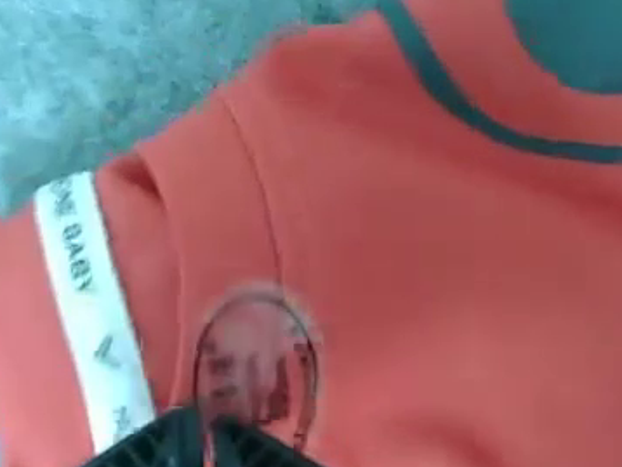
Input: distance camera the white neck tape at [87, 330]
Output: 14.1 cm
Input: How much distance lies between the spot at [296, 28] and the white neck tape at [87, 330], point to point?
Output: 6.9 cm
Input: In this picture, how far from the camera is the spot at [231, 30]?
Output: 15.4 cm
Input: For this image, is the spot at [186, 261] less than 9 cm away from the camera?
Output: nope
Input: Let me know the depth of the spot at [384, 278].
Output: 14.5 cm
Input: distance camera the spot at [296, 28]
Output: 15.3 cm
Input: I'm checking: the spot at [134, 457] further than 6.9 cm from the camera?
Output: yep
